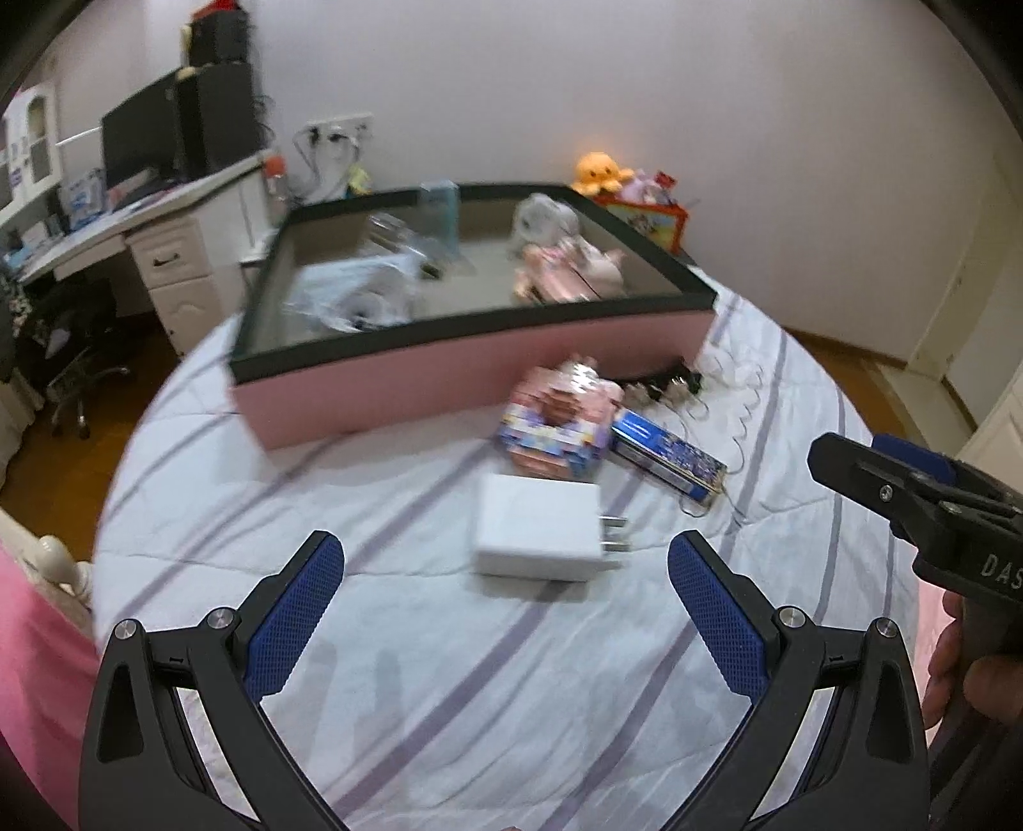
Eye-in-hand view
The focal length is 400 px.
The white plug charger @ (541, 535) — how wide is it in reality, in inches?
about 1.6 inches
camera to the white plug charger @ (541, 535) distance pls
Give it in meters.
about 0.144 meters
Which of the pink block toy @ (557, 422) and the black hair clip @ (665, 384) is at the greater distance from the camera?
the black hair clip
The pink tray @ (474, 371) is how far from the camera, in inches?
about 7.6 inches
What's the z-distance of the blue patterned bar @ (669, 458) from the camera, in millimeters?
about 183 millimeters
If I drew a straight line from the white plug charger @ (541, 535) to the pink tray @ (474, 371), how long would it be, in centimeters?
about 8.9 centimeters
